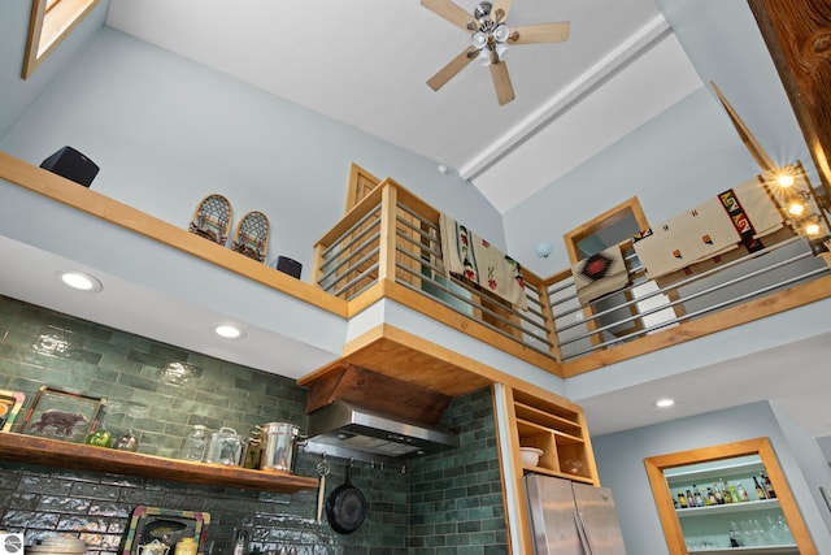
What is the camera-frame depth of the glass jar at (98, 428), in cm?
230.3
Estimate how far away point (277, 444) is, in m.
2.828
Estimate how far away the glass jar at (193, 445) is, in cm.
266.8
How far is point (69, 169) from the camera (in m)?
2.393
